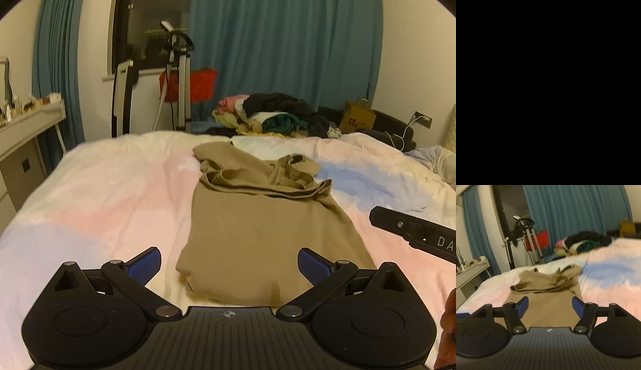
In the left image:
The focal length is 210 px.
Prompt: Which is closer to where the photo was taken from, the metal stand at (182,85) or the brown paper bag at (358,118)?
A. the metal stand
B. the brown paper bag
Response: A

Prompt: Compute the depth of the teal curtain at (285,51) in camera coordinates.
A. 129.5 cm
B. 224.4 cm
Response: A

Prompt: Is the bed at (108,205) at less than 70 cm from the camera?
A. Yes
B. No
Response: A

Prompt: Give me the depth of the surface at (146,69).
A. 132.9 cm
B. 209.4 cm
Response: A

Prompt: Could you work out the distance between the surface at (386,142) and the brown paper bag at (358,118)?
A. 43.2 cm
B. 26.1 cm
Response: A

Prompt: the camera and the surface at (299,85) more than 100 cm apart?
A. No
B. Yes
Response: B

